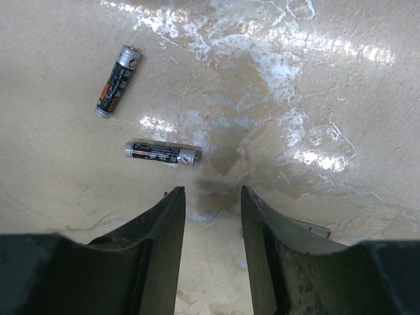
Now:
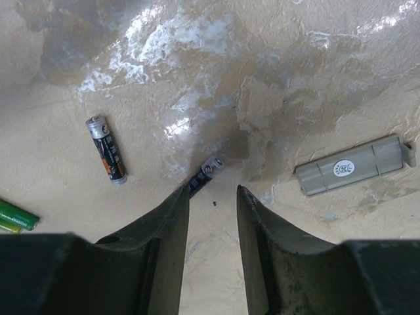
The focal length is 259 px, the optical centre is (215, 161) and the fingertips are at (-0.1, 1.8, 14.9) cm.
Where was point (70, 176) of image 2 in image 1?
[56, 76]
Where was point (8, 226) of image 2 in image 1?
out of view
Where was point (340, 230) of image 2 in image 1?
[241, 281]
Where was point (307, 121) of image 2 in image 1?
[285, 179]
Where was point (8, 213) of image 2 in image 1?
out of view
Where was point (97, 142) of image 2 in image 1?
[117, 66]
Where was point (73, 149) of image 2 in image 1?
[85, 57]
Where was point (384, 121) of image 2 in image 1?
[329, 216]
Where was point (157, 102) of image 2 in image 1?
[195, 82]
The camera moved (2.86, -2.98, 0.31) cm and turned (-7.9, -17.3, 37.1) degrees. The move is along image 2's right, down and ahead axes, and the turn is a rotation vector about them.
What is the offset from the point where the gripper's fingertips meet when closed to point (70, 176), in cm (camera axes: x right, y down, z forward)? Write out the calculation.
In image 1: (56, 76)
Lens distortion: small
Without the rotation = (56, 76) rotated by (7.9, 17.3, -37.1) degrees = (116, 132)
Disparity in x = 116 - 70 = 46 px
Pixels from centre = 116 - 215 = -99 px
Depth = (focal length * move right - pixels from centre * move ahead) / disparity = (259 * 2.86 - (-99) * 0.31) / 46 = (740.74 - (-30.69)) / 46 = 771.43 / 46 = 16.8 cm
Right of the camera = (x - centre x) * depth / focal length = (70 - 215) * 16.8 / 259 = -9.4 cm
Down from the camera = (y - centre y) * depth / focal length = (176 - 161) * 16.8 / 259 = 1.0 cm
Offset = (right, down, depth) - fingertips = (-9.4, 1.0, 16.8) - (-0.1, 1.8, 14.9) = (-9.3, -0.8, 1.9) cm
Would the fingertips close on that exact spot? no
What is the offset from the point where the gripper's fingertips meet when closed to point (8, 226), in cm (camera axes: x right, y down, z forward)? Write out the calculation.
In image 1: out of view, so can't triangulate
Depth by eye: about 19.1 cm
Right of the camera: about -15.5 cm
Down from the camera: about 4.8 cm
Offset = (right, down, depth) - fingertips = (-15.5, 4.8, 19.1) - (-0.1, 1.8, 14.9) = (-15.4, 3.0, 4.2) cm
Would the fingertips close on that exact spot? no
